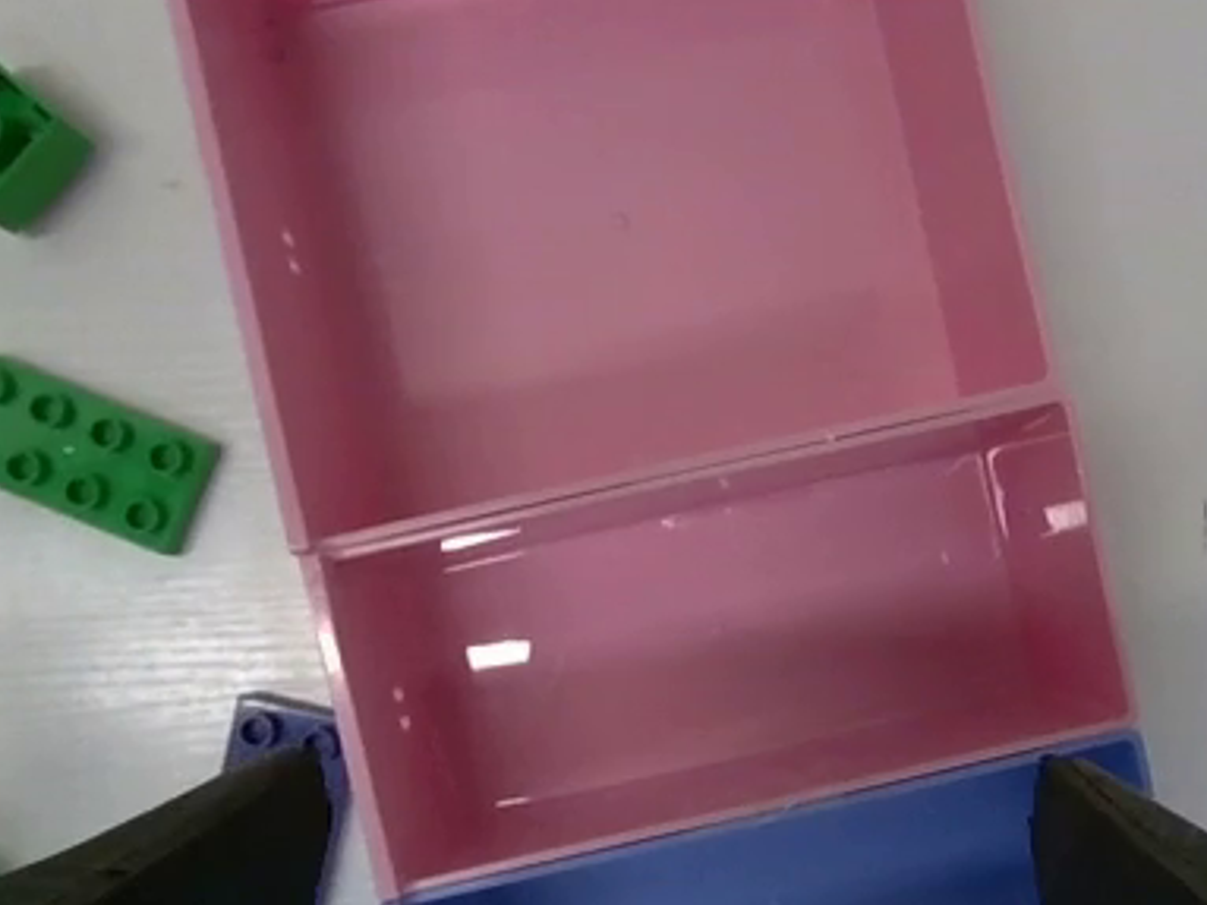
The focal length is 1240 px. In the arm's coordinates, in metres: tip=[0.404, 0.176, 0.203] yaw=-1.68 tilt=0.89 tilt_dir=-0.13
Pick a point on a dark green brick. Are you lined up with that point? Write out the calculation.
Dark green brick: pixel (33, 436)
Spot straight below the gripper: (691, 708)
Gap right in the image ≈ -0.170 m
Gap up in the image ≈ 0.070 m
Image right, in the arm's axes = (cos(yaw), sin(yaw)) = (cos(-1.68), sin(-1.68)) = (-0.109, -0.994)
Image up, in the arm's axes = (-sin(yaw), cos(yaw)) = (0.994, -0.109)
Move = gap right × image right + gap up × image up = -0.170 × (-0.109, -0.994) + 0.070 × (0.994, -0.109) = (0.088, 0.161) m
Target = tip + move = (0.404, 0.176) + (0.088, 0.161) = (0.492, 0.337) m
Distance to move = √(0.088² + 0.161²) = 0.183 m
Lined up (within 0.02 m)? 0.183 ≥ 0.02, so no
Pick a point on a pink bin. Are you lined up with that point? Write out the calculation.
Pink bin: pixel (430, 80)
Spot straight below the gripper: (691, 708)
Gap right in the image ≈ -0.071 m
Gap up in the image ≈ 0.166 m
Image right, in the arm's axes = (cos(yaw), sin(yaw)) = (cos(-1.68), sin(-1.68)) = (-0.109, -0.994)
Image up, in the arm's axes = (-sin(yaw), cos(yaw)) = (0.994, -0.109)
Move = gap right × image right + gap up × image up = -0.071 × (-0.109, -0.994) + 0.166 × (0.994, -0.109) = (0.173, 0.052) m
Target = tip + move = (0.404, 0.176) + (0.173, 0.052) = (0.577, 0.228) m
Distance to move = √(0.173² + 0.052²) = 0.181 m
Lined up (within 0.02 m)? 0.181 ≥ 0.02, so no
